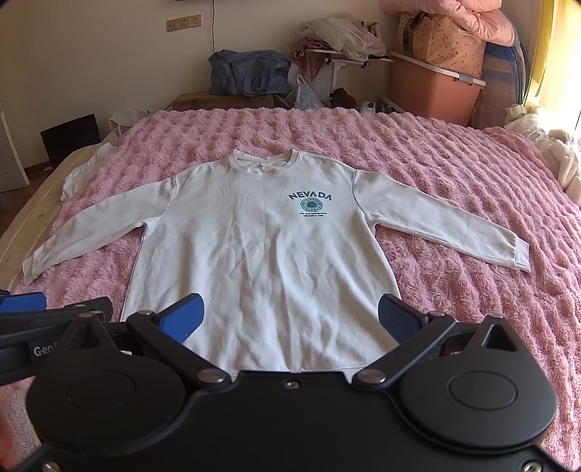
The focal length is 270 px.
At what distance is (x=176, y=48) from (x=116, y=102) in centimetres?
66.0

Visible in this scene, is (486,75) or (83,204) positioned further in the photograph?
(486,75)

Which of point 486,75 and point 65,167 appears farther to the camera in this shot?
point 486,75

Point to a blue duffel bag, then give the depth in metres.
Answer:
[249,76], 1.490 metres

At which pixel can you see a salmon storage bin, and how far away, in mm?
(434, 91), 1213 mm

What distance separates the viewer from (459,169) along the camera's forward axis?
2.455 feet

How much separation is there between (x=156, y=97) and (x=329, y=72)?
1.30 m

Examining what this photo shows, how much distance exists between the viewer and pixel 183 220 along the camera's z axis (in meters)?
0.56

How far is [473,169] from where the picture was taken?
0.76 meters

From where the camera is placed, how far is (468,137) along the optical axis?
0.98 metres

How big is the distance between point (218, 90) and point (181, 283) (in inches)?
60.11

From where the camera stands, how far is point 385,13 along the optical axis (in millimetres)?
1349

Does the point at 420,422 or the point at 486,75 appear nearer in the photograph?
the point at 420,422

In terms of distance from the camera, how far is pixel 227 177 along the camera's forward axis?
26.15 inches

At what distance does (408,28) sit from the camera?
3.789ft

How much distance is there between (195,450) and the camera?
0.03 meters

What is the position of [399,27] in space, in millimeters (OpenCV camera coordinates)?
(695, -1329, 1251)

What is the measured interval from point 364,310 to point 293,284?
12.9 centimetres

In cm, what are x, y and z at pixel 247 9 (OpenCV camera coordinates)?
(-30.0, -151.0, 133.3)
